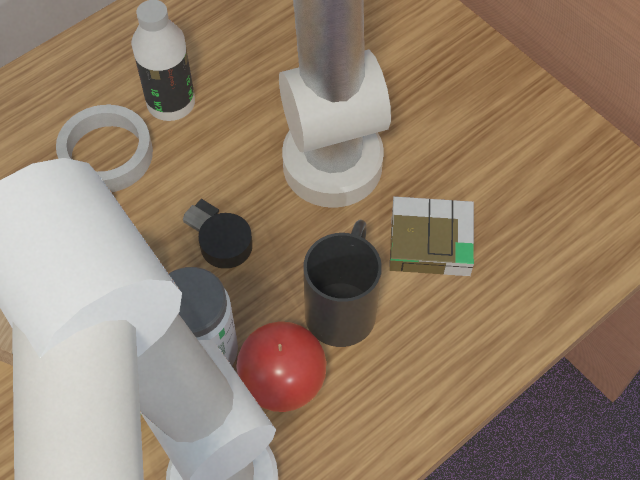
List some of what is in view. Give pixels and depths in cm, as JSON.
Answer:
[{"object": "box", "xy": [432, 236], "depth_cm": 97.3}, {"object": "plug", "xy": [199, 214], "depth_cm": 100.8}]

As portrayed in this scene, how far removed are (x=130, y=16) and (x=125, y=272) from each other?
2.568 feet

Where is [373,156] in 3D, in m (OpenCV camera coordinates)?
(0.055, -0.086, 1.011)

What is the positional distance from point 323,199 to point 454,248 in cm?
14.4

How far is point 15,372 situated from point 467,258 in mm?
594

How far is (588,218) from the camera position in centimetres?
101.5

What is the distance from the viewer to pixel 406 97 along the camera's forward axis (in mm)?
1093

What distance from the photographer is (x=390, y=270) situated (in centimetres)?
98.3

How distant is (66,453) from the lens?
0.416 meters

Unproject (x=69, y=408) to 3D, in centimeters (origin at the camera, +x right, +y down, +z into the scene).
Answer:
(-10.8, 7.3, 42.2)

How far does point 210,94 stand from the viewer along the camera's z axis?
43.11 inches

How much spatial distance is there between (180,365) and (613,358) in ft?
3.778

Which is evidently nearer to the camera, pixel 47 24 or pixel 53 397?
pixel 53 397

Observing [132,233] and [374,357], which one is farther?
[374,357]

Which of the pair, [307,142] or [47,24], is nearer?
[307,142]

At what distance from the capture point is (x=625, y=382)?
158.2 cm

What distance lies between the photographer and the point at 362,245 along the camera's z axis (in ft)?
2.934

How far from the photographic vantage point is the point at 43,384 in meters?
0.426
